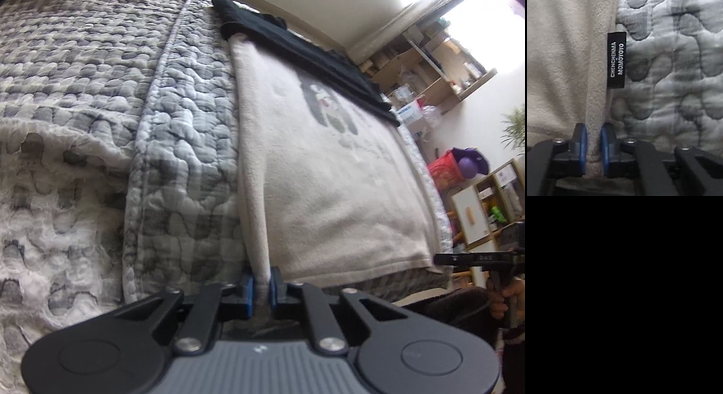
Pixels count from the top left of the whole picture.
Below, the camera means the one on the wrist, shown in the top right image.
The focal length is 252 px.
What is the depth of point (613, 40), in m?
0.161
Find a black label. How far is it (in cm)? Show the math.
Location: (616, 60)
Edges: (616, 88), (616, 31)
Size in pixels = 88 - 31 = 57 px
Physical size ≈ 3.6 cm
Depth = focal length * physical size / size in pixels = 252 * 3.6 / 57 = 15.9 cm
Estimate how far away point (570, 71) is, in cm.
17.8
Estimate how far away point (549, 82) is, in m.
0.188
